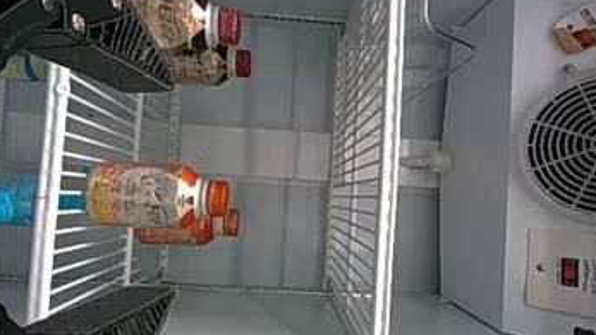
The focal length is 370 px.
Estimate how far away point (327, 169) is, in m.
0.651
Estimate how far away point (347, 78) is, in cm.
57.1
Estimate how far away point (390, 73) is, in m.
0.321
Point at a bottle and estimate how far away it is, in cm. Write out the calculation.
Pixel: (143, 194)
Edges: (86, 192), (229, 199)
Size in the image = sqrt((229 - 86)**2 + (199 - 192)**2) = 143 px
Real size ~ 13.2 cm
Distance from the camera = focal length * real size / size in the image = 370 * 13.2 / 143 = 34.2 cm
